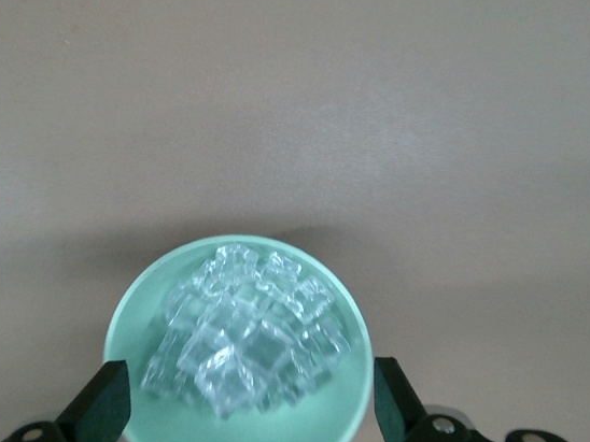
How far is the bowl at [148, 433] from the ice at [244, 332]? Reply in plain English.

About 7.2 centimetres.

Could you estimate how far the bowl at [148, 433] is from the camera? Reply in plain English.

Maybe 21.5 centimetres.

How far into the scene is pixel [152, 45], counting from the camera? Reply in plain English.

Pixel [152, 45] sits about 24.4 centimetres away.

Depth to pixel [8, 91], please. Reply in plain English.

24.3 centimetres from the camera.

